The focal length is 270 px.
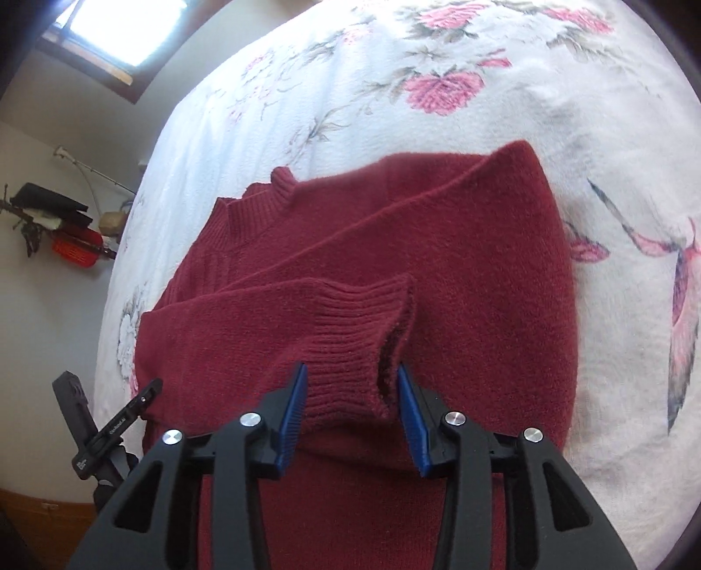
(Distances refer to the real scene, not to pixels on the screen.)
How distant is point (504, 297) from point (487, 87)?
19.1 cm

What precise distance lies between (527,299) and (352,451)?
117 mm

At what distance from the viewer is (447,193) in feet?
0.463

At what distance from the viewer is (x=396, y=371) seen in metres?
0.118

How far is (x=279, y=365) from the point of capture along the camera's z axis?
0.163 m

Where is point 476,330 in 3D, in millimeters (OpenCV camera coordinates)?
(57, 15, 113)

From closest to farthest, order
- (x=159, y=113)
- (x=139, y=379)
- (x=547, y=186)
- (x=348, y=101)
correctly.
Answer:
(x=547, y=186), (x=348, y=101), (x=139, y=379), (x=159, y=113)

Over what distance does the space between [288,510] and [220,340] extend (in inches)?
5.70

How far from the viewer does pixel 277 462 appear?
0.064m

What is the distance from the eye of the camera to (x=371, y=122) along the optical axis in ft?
0.711

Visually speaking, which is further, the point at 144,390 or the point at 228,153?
the point at 228,153

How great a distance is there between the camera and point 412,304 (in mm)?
135

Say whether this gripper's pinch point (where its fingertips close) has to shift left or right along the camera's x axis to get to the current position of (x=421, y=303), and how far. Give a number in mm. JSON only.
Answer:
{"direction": "right", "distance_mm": 35}

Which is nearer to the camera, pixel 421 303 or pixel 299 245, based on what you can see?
pixel 421 303

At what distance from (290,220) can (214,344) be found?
0.410 feet

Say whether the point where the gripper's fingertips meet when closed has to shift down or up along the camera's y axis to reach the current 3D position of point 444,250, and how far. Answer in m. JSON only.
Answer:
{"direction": "up", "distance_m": 0.062}

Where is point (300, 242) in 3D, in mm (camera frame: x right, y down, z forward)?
(-40, -45, 206)

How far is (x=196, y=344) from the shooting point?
0.219 metres

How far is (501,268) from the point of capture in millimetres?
112

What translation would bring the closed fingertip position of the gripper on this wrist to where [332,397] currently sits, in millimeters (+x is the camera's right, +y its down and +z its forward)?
(-11, 15, 4)

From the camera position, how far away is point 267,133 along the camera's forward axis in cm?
32.7

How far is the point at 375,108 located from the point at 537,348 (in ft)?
0.837

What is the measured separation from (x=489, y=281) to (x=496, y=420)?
6.4 cm

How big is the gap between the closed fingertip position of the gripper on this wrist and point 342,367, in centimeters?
0.9

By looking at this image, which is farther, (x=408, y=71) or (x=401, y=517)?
(x=408, y=71)

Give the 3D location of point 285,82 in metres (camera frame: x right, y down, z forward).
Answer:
(-0.122, -0.399, 0.366)

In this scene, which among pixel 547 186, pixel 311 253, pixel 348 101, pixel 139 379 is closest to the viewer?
pixel 547 186
